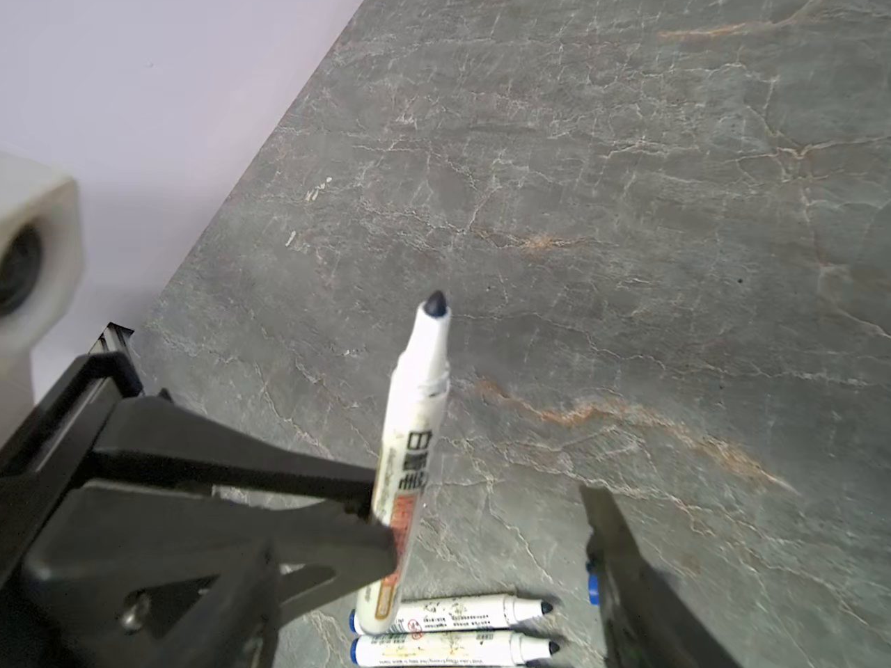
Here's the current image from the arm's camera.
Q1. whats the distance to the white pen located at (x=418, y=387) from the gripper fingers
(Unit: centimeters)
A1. around 3 cm

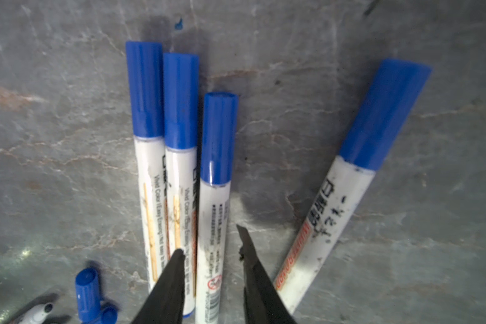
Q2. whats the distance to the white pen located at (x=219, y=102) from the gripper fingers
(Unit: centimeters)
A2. around 7 cm

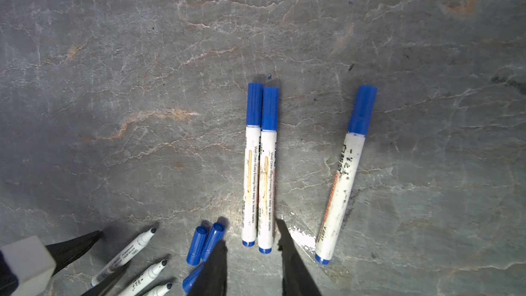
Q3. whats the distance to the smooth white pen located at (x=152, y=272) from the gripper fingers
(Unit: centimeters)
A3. around 19 cm

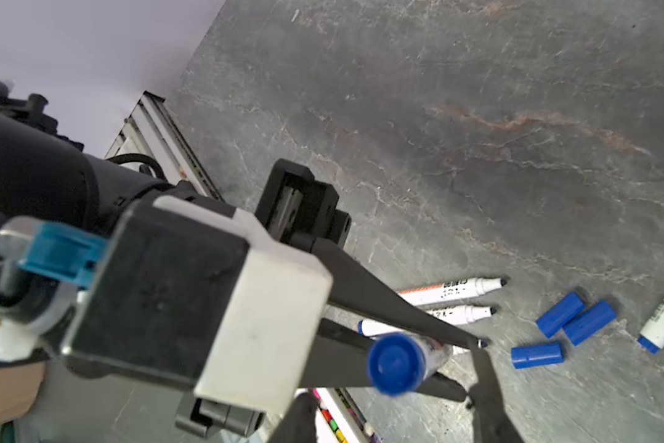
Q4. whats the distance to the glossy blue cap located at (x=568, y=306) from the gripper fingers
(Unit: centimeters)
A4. around 23 cm

